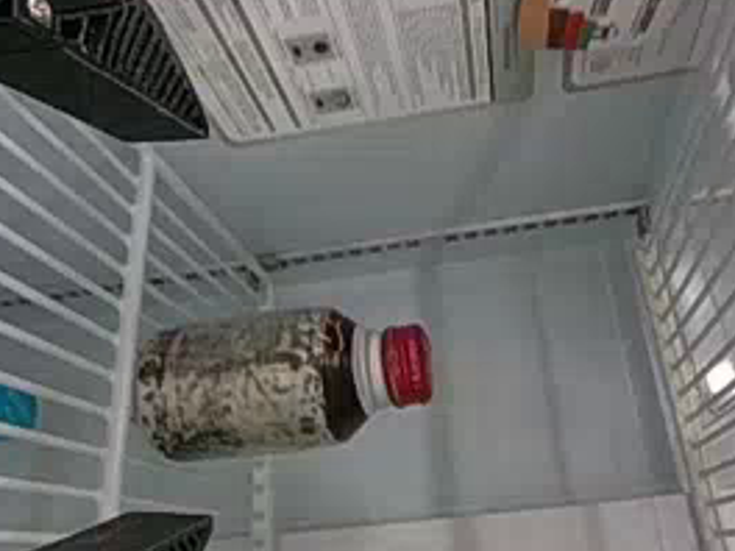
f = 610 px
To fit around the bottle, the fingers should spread 6.1 centimetres.
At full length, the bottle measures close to 12.9 centimetres.
